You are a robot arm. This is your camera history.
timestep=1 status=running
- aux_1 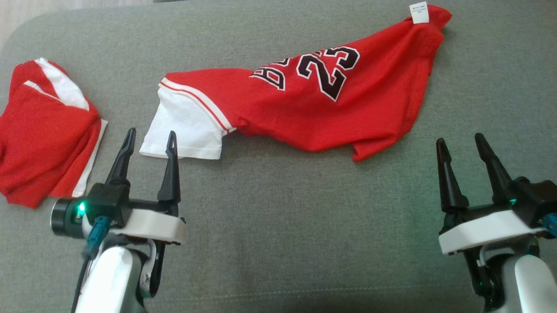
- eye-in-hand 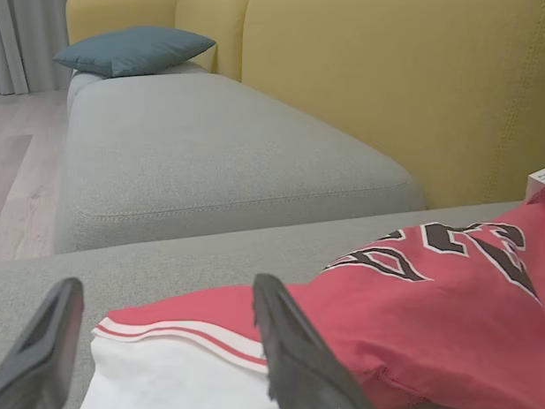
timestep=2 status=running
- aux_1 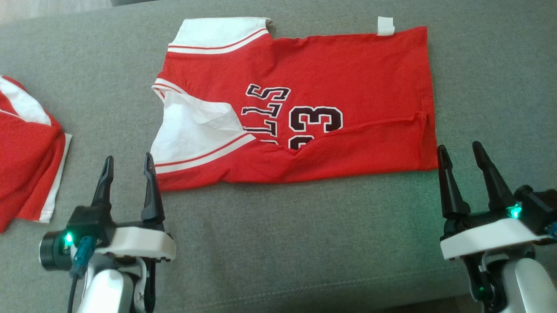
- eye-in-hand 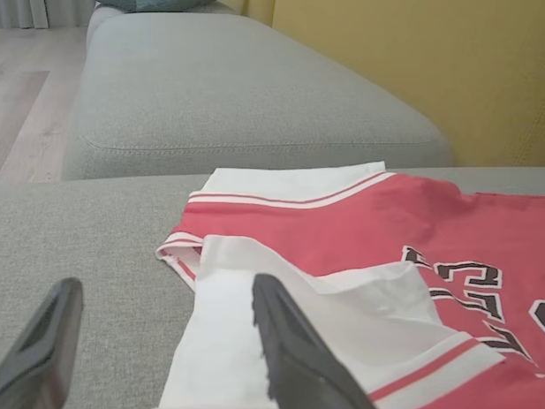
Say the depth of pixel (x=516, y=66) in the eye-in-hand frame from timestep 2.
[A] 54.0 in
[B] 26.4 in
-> B
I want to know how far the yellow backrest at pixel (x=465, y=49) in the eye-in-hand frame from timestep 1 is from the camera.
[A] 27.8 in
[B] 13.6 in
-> A
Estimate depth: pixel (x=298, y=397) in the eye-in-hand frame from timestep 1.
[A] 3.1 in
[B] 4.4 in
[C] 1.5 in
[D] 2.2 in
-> A
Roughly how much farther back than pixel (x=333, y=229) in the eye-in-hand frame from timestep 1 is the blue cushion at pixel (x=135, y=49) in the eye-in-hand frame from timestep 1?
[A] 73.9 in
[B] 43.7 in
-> B
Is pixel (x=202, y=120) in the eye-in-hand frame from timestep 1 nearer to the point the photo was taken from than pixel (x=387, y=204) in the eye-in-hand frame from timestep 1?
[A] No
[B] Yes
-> A
